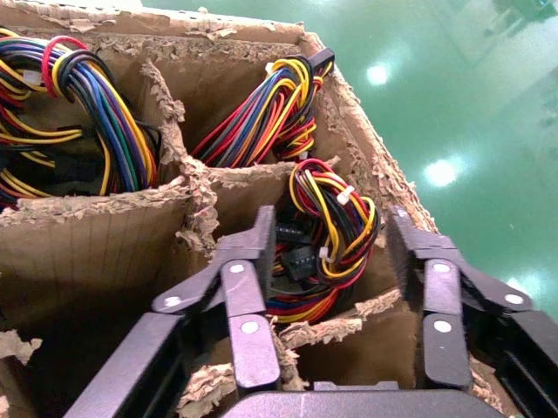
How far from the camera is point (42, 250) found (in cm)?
16.7

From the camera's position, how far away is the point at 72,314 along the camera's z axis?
260 millimetres

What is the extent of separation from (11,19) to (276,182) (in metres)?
0.14

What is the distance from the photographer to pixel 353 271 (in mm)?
191

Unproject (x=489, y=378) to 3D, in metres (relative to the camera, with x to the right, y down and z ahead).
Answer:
(0.109, 0.088, 0.188)

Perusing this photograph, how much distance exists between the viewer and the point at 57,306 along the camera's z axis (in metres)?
0.24

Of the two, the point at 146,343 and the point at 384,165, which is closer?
the point at 146,343

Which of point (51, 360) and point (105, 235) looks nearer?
point (105, 235)

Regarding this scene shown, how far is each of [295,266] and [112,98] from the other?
12.9 cm

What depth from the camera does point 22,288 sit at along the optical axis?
0.636 feet

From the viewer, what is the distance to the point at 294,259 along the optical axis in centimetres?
22.6

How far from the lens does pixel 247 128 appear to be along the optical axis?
0.670 feet

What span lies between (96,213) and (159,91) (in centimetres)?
7.3

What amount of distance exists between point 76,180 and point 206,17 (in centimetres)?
11.5

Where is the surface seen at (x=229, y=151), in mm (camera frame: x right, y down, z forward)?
(-26, -31, 206)

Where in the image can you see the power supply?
[322,239]

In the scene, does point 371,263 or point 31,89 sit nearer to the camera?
point 31,89

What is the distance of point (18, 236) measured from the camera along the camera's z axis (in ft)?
0.50
